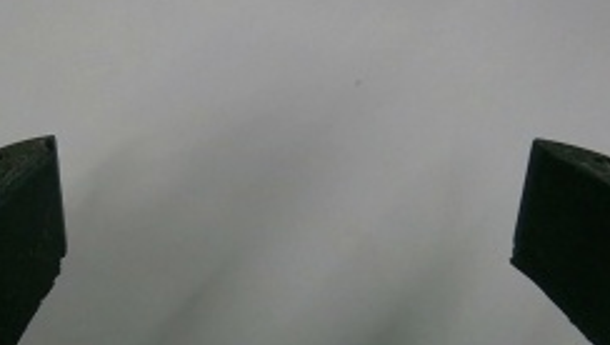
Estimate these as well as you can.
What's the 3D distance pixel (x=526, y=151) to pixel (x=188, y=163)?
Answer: 9.6 centimetres.
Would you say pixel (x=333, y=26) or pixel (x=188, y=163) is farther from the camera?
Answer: Pixel (x=333, y=26).
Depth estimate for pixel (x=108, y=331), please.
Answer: 12.7 centimetres.
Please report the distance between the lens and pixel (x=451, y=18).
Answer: 18.1 centimetres.
